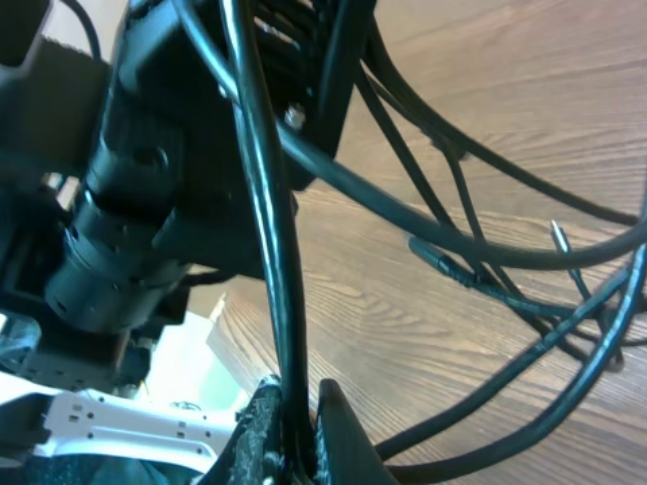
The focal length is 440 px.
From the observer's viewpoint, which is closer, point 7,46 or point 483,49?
point 7,46

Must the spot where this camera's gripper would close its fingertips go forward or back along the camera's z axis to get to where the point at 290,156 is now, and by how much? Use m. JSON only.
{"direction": "forward", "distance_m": 0.036}

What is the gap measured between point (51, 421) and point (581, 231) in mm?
559

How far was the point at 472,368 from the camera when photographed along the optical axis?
502mm

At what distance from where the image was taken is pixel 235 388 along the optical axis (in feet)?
2.83

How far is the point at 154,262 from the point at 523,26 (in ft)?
2.42

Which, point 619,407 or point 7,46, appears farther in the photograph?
point 619,407

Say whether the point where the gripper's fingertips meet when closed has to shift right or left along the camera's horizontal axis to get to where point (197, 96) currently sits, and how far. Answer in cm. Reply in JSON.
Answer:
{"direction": "left", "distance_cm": 3.0}

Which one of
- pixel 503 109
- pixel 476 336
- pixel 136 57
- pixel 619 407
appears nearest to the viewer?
pixel 136 57

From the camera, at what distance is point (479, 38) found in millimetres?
759

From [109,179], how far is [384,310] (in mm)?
578

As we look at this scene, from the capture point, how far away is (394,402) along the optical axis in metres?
0.56

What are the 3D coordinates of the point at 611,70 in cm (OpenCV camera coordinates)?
(35.1, -21.0, 53.6)

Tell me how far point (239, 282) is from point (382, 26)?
721 mm

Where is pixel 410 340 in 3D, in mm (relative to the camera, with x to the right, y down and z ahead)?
(116, 130, 587)

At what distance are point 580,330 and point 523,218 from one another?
0.499ft

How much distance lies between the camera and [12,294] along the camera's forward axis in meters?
0.18

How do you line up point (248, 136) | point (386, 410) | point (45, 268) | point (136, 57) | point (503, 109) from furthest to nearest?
point (503, 109) > point (386, 410) > point (45, 268) > point (136, 57) > point (248, 136)

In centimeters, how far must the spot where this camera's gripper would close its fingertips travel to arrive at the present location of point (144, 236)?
6.0

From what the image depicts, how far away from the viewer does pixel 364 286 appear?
706 millimetres

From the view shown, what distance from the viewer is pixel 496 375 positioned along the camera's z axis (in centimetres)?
45.9

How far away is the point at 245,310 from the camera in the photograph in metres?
0.97

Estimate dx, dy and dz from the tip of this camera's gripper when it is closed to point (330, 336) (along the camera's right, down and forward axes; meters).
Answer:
(0.014, 0.118, 0.618)

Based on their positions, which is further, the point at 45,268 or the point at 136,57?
the point at 45,268

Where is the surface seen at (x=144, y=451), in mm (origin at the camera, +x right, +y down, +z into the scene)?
(-177, 207, 427)

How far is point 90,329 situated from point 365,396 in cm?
47.0

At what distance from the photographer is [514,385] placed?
458 millimetres
